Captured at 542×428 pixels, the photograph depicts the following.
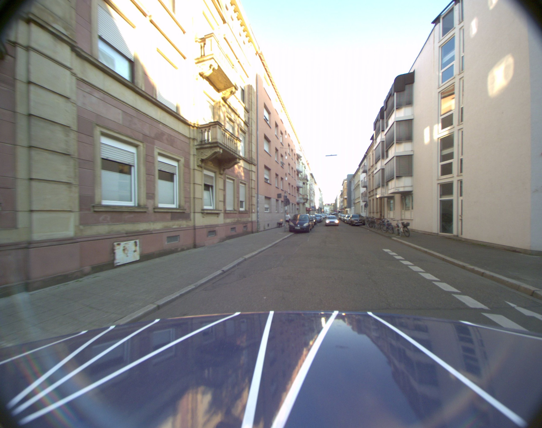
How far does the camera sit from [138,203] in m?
5.73

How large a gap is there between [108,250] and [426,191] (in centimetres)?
1735

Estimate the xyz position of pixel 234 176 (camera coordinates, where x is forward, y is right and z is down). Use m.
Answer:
(11.52, -2.28, -2.39)

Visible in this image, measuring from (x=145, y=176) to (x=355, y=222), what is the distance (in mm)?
24415

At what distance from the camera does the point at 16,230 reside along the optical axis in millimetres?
3493

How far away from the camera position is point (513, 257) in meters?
6.66

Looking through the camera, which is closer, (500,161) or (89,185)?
(89,185)

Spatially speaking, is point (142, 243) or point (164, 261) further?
point (164, 261)

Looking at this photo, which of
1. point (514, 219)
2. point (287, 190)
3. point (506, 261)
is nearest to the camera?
point (506, 261)

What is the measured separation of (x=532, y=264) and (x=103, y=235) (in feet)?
40.6

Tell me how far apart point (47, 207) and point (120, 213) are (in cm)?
143

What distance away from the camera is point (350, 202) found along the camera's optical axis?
5949 cm

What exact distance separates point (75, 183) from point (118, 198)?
1162 mm

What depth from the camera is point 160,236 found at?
637 cm

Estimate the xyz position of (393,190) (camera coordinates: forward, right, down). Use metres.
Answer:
(16.36, 10.45, -2.16)

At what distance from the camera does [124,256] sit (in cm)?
520

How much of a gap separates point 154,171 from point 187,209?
1.90m

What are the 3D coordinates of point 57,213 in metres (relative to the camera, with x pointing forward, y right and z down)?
(3.95, -4.45, -0.05)

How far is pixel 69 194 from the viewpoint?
4175mm

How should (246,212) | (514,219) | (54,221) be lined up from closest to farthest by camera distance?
(54,221)
(514,219)
(246,212)

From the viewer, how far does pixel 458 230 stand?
10.9 meters

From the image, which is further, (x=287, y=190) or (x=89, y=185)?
(x=287, y=190)

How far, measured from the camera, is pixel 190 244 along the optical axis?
7.73 meters
